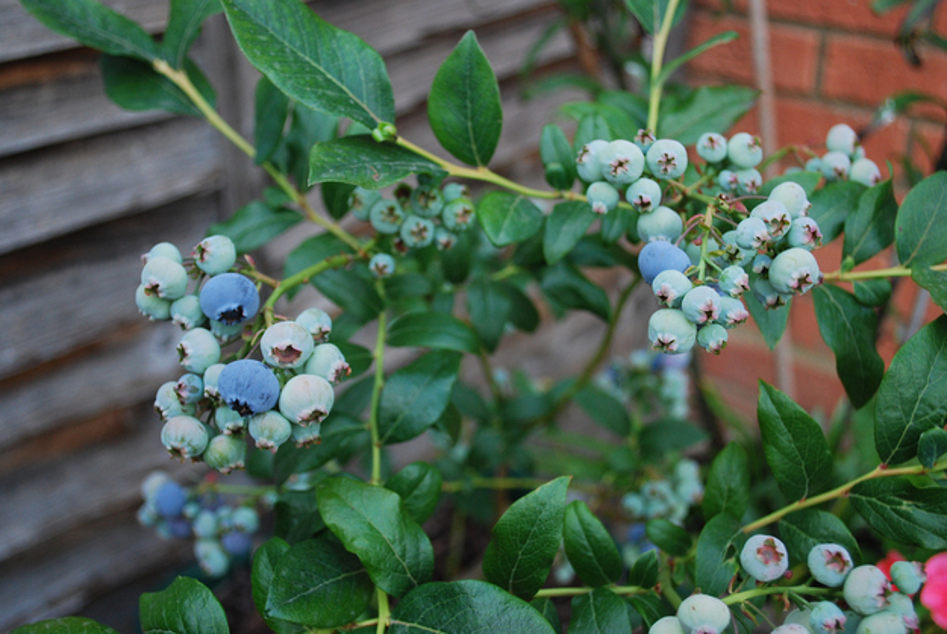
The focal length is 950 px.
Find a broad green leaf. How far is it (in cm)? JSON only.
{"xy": [365, 163], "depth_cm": 24.2}
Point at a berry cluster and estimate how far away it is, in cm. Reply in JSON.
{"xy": [199, 522], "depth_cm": 36.2}
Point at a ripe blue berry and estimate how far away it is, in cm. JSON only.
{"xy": [229, 299], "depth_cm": 23.2}
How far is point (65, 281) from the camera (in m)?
0.410
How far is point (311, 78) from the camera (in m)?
0.242
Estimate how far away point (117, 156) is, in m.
0.404
